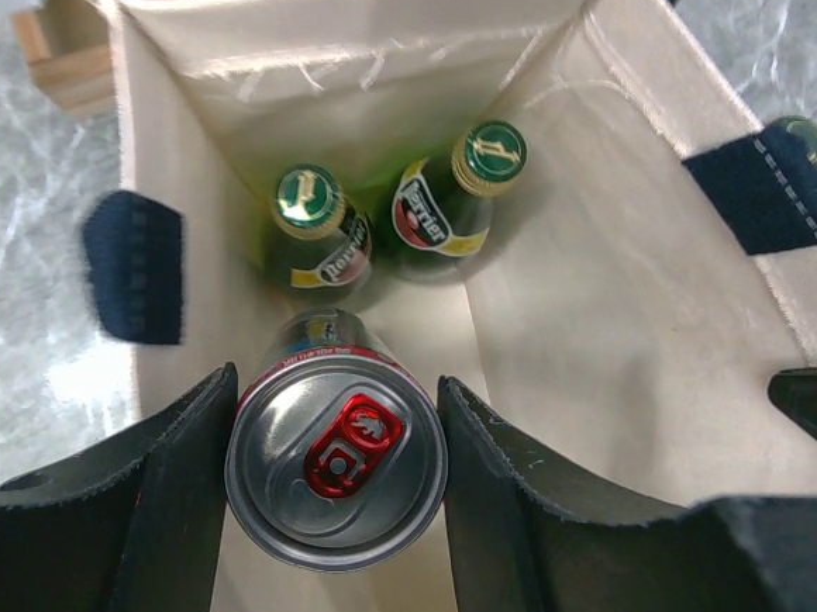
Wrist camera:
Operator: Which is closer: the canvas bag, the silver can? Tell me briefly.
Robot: The silver can is in front.
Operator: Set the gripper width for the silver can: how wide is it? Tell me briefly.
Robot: Around 51 mm across.
